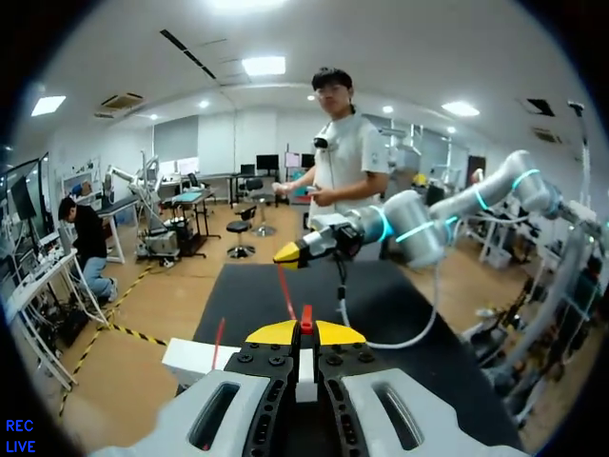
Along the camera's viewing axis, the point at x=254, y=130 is 4.3m out.
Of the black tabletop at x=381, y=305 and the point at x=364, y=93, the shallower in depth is the black tabletop at x=381, y=305.
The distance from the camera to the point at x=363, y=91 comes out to 3.0m.
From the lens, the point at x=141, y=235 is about 2.3m away.
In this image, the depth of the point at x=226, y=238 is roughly 2.8m.
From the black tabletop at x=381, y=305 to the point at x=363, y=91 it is 3.9m.
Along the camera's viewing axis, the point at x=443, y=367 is 0.3m out.
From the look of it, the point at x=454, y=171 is 4.4m from the camera.
